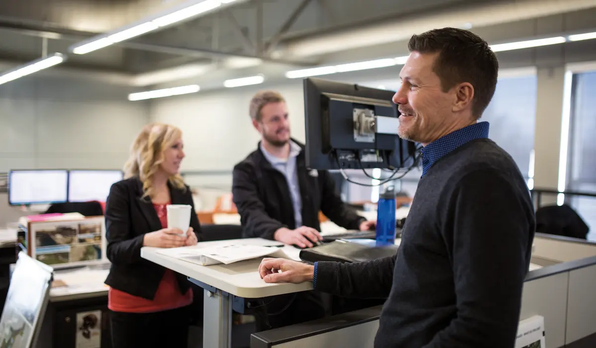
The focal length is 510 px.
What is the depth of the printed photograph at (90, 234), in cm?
286.1
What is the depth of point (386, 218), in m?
1.825
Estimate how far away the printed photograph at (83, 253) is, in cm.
287.1
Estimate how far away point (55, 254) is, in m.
2.762
